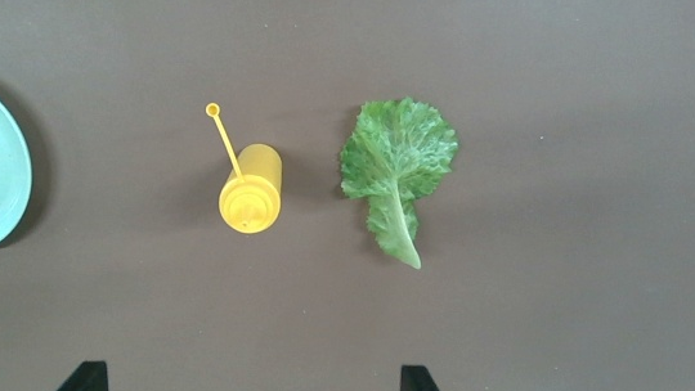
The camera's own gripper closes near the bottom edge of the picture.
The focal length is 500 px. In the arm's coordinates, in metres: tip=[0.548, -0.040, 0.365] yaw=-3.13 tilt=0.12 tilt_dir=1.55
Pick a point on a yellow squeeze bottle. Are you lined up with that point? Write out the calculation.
Yellow squeeze bottle: at (250, 196)
Going straight down, the gripper lands at: (275, 205)
Gap right in the picture ≈ -0.019 m
Gap up in the picture ≈ 0.009 m
Picture right, in the arm's axes = (cos(yaw), sin(yaw)) = (cos(-3.13), sin(-3.13)) = (-1.000, -0.012)
Picture up, in the arm's axes = (-sin(yaw), cos(yaw)) = (0.012, -1.000)
Move = gap right × picture right + gap up × picture up = -0.019 × (-1.000, -0.012) + 0.009 × (0.012, -1.000) = (0.019, -0.009) m
New position = tip + move = (0.548, -0.040) + (0.019, -0.009) = (0.567, -0.049) m
Length of the move = √(0.019² + (-0.009)²) = 0.021 m
Lined up (within 0.02 m)? 0.021 ≥ 0.02, so no
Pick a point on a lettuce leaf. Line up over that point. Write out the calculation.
Lettuce leaf: at (400, 147)
Going straight down, the gripper lands at: (275, 205)
Gap right in the picture ≈ 0.123 m
Gap up in the picture ≈ 0.024 m
Picture right, in the arm's axes = (cos(yaw), sin(yaw)) = (cos(-3.13), sin(-3.13)) = (-1.000, -0.012)
Picture up, in the arm's axes = (-sin(yaw), cos(yaw)) = (0.012, -1.000)
Move = gap right × picture right + gap up × picture up = 0.123 × (-1.000, -0.012) + 0.024 × (0.012, -1.000) = (-0.123, -0.025) m
New position = tip + move = (0.548, -0.040) + (-0.123, -0.025) = (0.425, -0.065) m
Length of the move = √((-0.123)² + (-0.025)²) = 0.126 m
Lined up before moving (within 0.02 m)? 0.126 ≥ 0.02, so no
